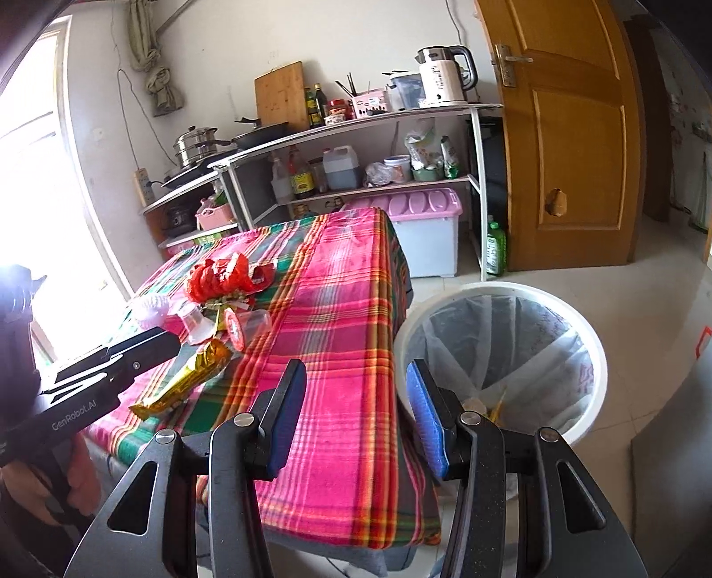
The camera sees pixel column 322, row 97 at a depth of 42.6 inches.
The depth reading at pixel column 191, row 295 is 11.8 inches.
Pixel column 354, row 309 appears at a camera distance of 11.4 inches.
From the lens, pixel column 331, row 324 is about 10.9 inches away.
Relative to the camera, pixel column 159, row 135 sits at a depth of 46.2 inches.
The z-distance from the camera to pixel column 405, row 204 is 43.4 inches.
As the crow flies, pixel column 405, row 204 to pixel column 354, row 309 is 36.9 inches.
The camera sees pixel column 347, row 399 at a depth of 7.8 inches.
